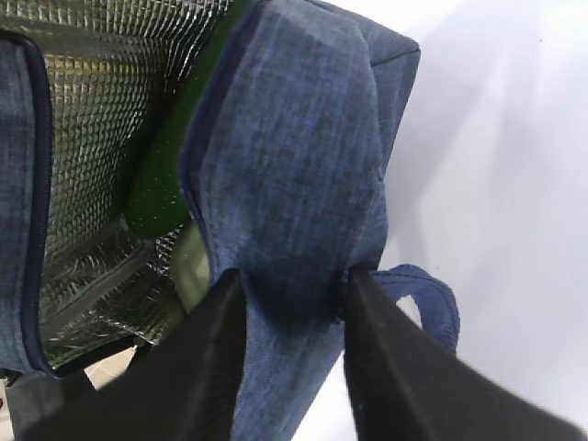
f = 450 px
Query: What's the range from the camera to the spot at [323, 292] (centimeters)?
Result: about 12.2 centimeters
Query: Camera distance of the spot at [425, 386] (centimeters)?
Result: about 6.8 centimeters
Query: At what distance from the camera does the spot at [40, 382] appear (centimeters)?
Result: about 45.9 centimeters
